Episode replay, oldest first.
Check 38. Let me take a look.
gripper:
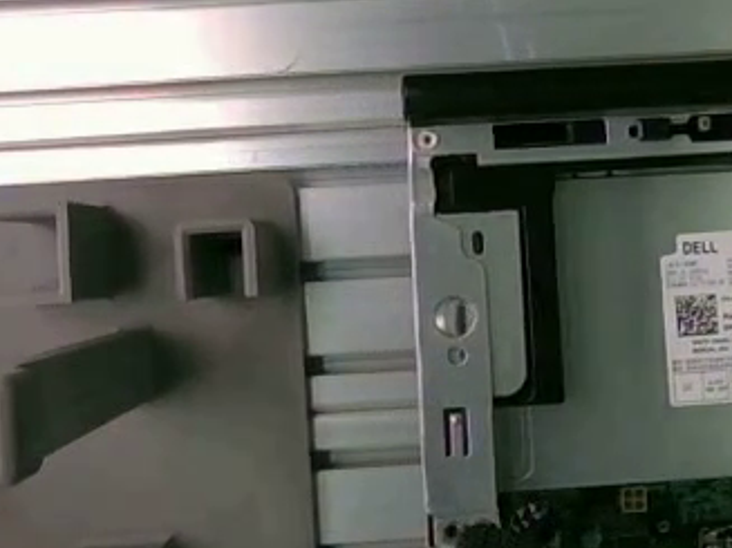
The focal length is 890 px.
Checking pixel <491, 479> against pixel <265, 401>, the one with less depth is pixel <491, 479>.
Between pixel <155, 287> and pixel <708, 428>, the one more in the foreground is pixel <708, 428>.
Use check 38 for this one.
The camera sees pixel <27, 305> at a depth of 36.0 cm.
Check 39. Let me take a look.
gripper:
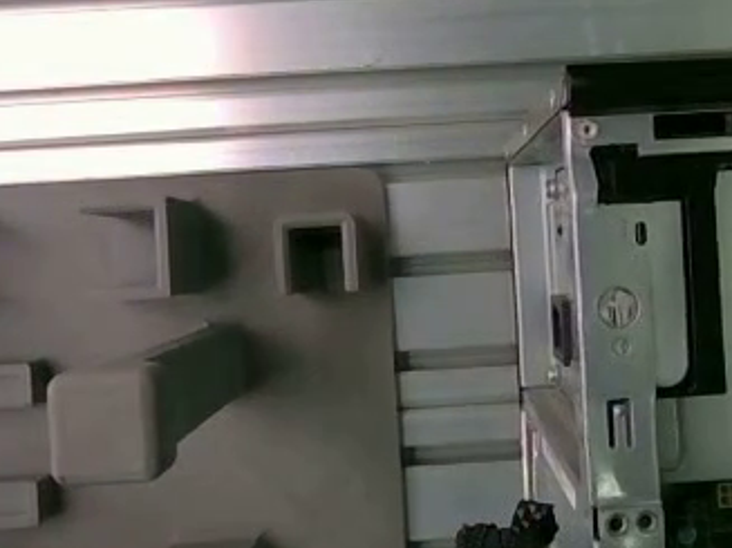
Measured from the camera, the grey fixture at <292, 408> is 37.3 cm away.
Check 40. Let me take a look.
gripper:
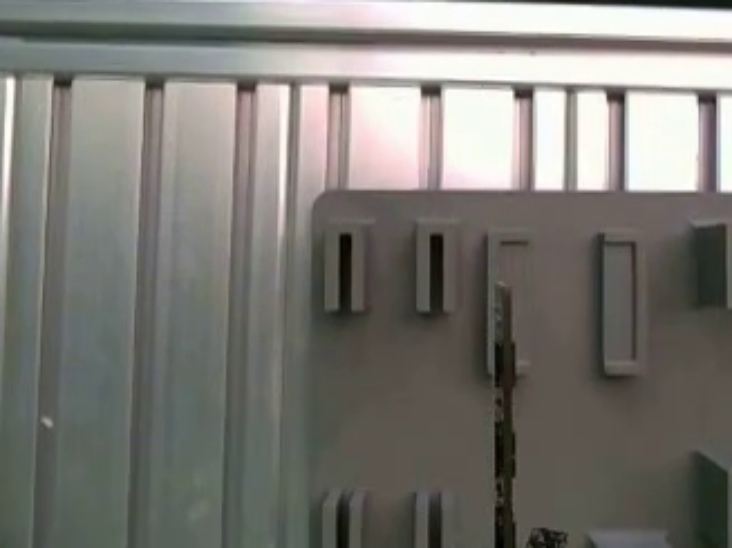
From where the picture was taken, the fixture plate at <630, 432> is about 36.3 cm away.
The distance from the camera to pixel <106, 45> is 38.3 cm.
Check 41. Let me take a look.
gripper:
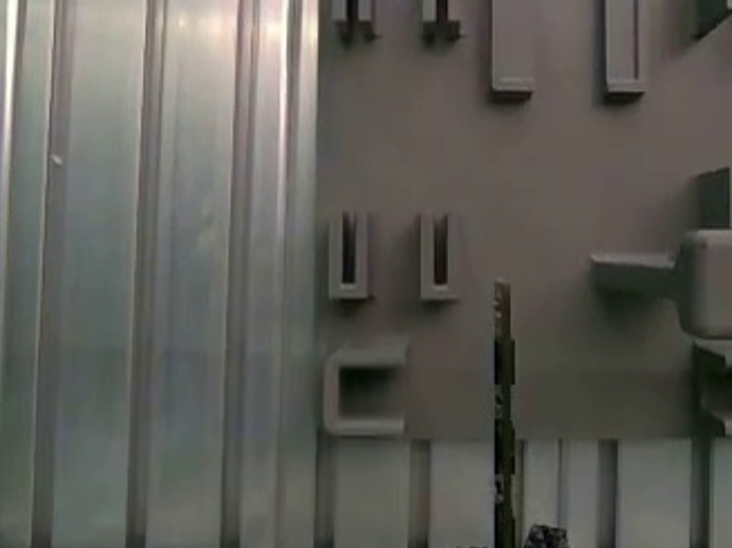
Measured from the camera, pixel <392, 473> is 37.7 cm away.
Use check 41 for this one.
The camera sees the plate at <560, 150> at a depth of 36.3 cm.
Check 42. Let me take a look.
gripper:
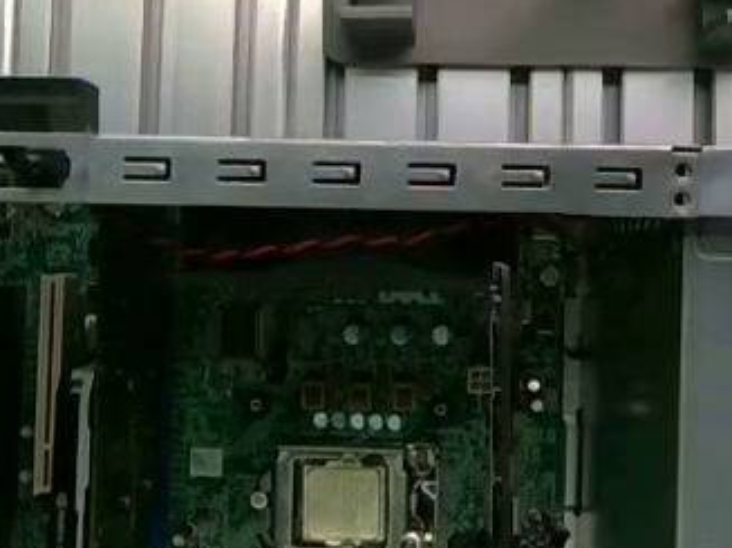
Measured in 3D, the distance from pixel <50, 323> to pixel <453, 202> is 21.3 cm.
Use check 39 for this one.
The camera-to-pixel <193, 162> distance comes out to 37.8 cm.
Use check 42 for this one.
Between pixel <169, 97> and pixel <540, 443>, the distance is 21.2 cm.
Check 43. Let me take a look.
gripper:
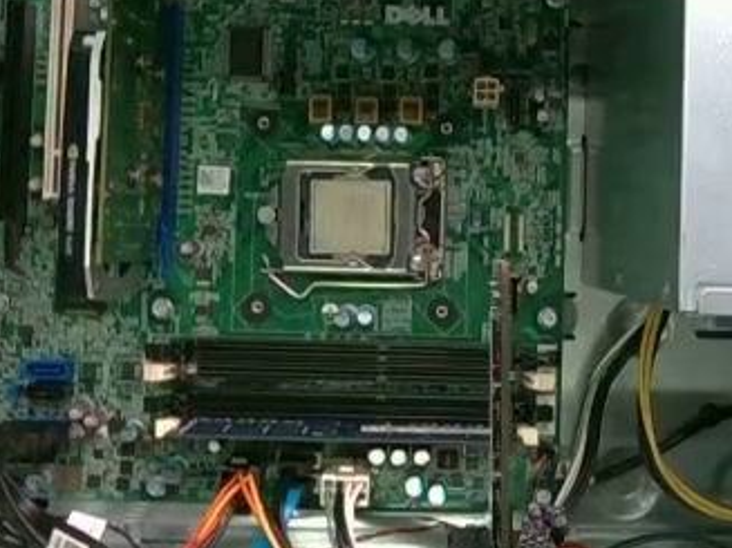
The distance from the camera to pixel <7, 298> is 37.2 cm.
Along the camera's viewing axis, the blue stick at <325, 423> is 35.6 cm out.
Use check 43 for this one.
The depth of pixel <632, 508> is 36.6 cm.
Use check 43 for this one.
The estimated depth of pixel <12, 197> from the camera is 36.8 cm.
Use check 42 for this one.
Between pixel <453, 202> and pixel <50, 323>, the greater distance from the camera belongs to pixel <50, 323>.
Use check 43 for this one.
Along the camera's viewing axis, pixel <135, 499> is 37.2 cm out.
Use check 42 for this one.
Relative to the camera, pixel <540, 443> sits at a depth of 36.1 cm.
